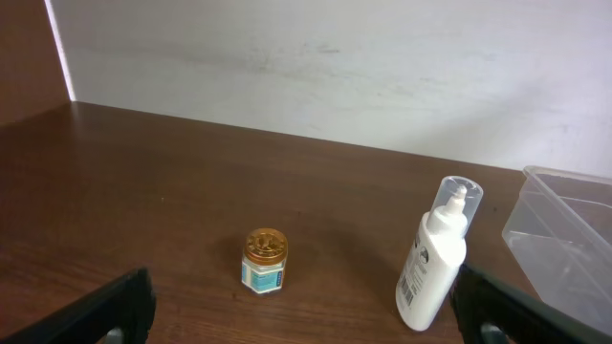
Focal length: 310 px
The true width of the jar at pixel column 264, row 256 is 37 millimetres.
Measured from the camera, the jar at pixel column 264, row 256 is 269 millimetres away.
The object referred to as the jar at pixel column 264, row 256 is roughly 60 millimetres long.
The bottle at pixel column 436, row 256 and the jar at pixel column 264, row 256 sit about 139 millimetres from each other.
